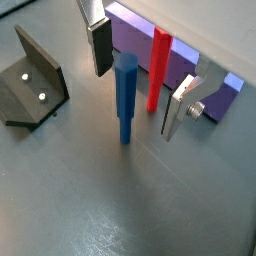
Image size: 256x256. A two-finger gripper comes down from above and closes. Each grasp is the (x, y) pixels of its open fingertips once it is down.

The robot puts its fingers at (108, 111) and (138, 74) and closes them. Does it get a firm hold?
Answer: Yes

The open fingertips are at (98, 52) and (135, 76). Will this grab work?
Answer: No

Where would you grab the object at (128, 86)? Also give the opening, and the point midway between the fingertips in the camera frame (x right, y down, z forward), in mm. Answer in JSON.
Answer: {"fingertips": [[105, 93], [145, 94]], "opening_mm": 42, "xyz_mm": [0, -26, 161]}

